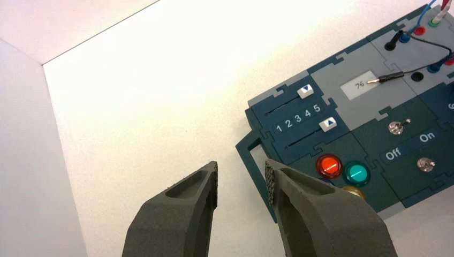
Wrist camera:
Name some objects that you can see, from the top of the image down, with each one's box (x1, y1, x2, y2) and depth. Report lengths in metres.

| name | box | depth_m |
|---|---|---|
| blue cable | [399, 0, 436, 43] | 0.323 |
| black probe cable | [367, 35, 454, 84] | 0.312 |

